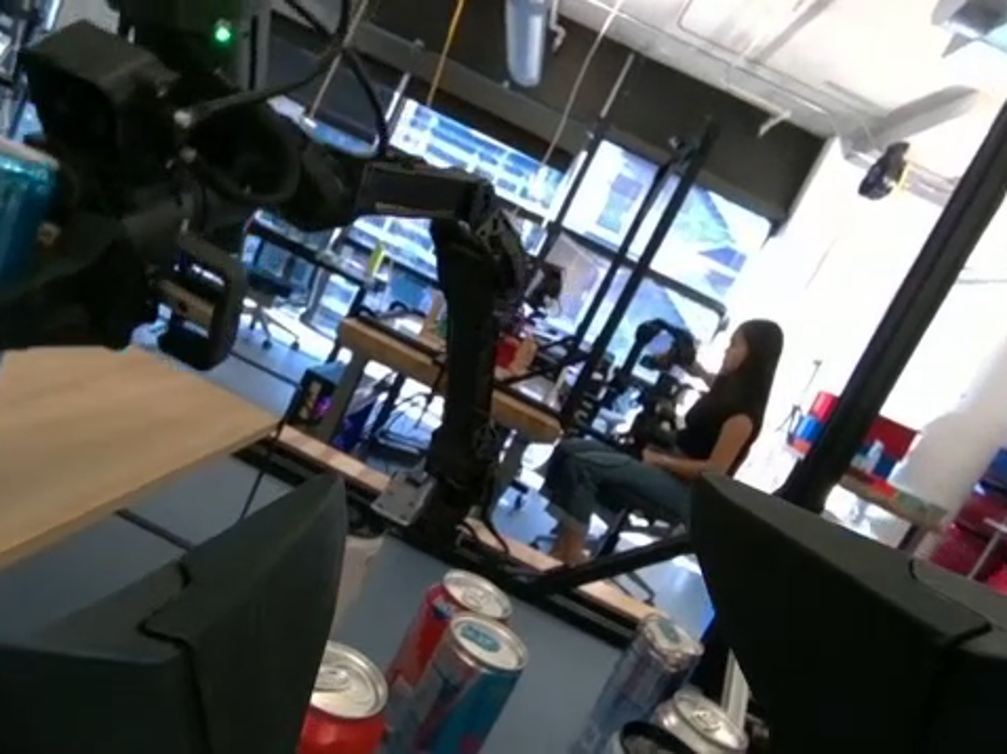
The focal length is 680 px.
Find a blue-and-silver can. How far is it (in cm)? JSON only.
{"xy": [662, 656], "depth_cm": 54.8}
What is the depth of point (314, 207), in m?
0.42
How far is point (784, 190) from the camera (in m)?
4.82
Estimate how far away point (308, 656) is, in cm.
8.8
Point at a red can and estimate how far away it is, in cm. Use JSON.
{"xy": [460, 592], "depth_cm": 48.9}
